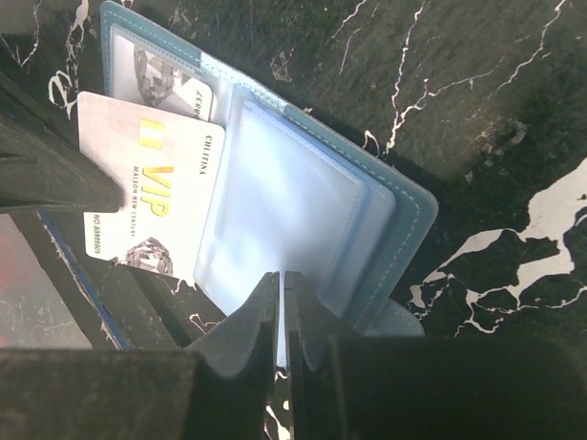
Q1. Depth estimate for the white credit card at (154, 199), please. Measure in cm.
A1. Approx. 17.4 cm.

Q2. Depth estimate for the spot at pixel (40, 167), please. Measure in cm.
A2. Approx. 15.6 cm.

Q3. Depth estimate for the spot at pixel (414, 94), please. Measure in cm.
A3. Approx. 11.3 cm.

Q4. Depth estimate for the spot at pixel (427, 195), please. Measure in cm.
A4. Approx. 11.4 cm.

